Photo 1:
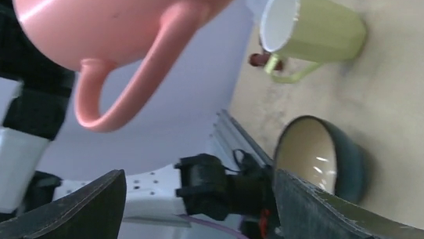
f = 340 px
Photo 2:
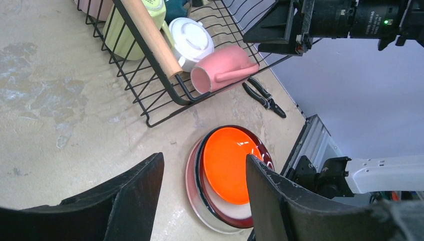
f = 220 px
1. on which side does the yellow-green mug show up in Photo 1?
right
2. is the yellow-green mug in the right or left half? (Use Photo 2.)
left
